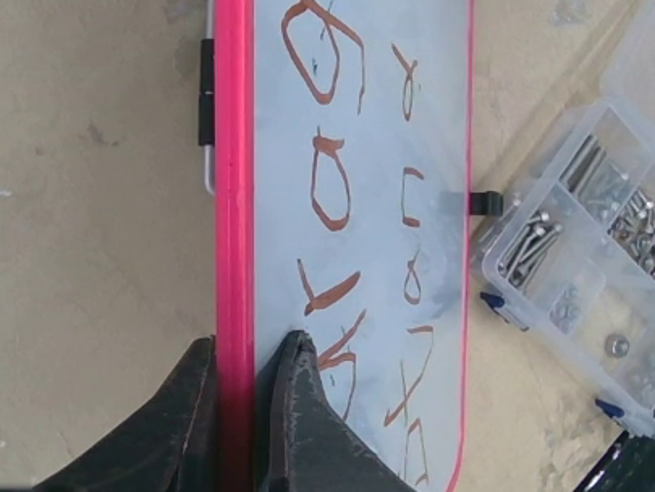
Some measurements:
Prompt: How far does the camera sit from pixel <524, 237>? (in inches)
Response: 16.6 in

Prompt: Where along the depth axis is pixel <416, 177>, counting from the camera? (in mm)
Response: 262 mm

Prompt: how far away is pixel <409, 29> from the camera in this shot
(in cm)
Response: 24.8 cm

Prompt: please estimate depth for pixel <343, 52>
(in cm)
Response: 17.5 cm

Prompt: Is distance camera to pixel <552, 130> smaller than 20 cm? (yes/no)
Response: No

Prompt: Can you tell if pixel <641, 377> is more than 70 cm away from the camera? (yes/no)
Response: No

